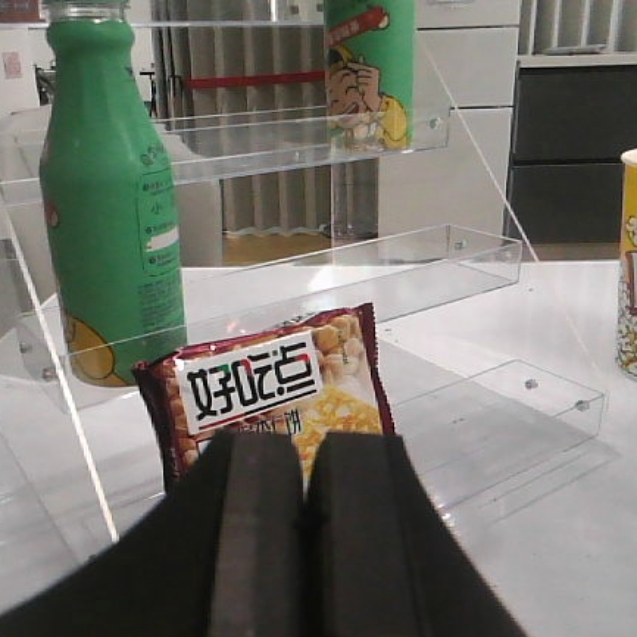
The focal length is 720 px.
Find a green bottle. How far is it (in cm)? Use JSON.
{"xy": [106, 180], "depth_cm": 34.5}
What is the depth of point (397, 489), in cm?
9.7
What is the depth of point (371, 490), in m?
0.095
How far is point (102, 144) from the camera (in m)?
0.344
